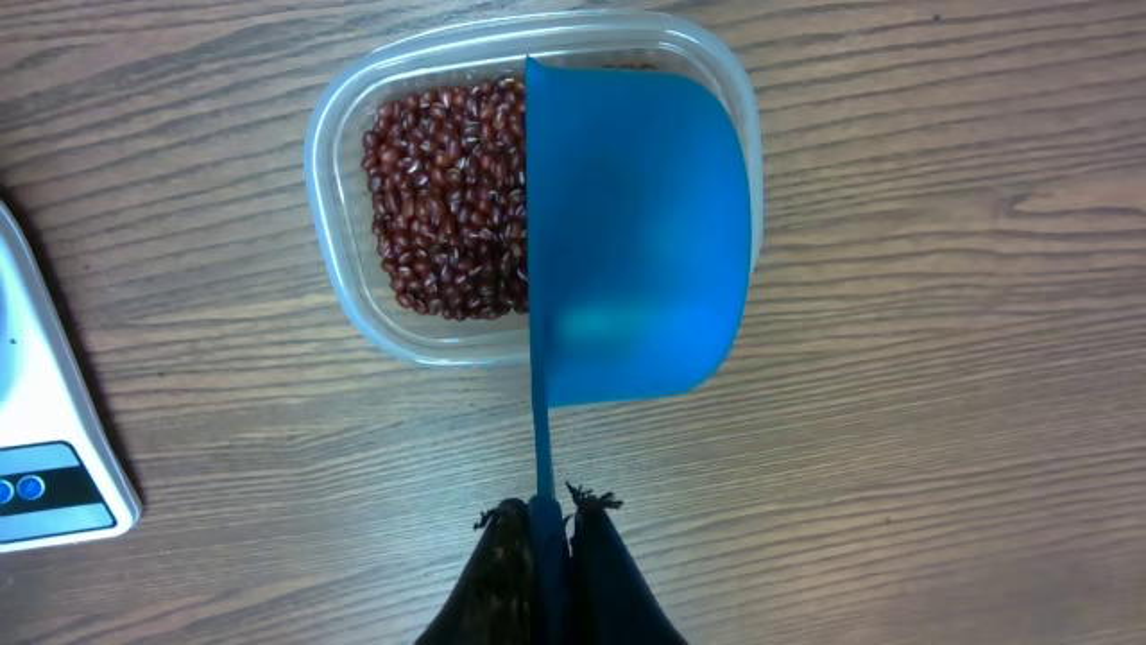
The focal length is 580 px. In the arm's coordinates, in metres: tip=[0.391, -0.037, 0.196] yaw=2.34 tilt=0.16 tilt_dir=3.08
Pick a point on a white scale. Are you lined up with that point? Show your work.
White scale: pixel (68, 502)
Where the gripper would land: (525, 288)
Offset right in the picture ≈ -0.226 m
Offset up in the picture ≈ -0.113 m
Picture right, in the arm's axes = (cos(yaw), sin(yaw)) = (cos(2.34), sin(2.34)) = (-0.696, 0.718)
Picture up, in the arm's axes = (-sin(yaw), cos(yaw)) = (-0.718, -0.696)
Move = offset right × picture right + offset up × picture up = -0.226 × (-0.696, 0.718) + (-0.113) × (-0.718, -0.696) = (0.238, -0.084) m
Goal = tip + move = (0.391, -0.037) + (0.238, -0.084) = (0.629, -0.121) m
Length of the move = √(0.238² + (-0.084)²) = 0.252 m
Lined up (within 0.02 m)? 0.252 ≥ 0.02, so no
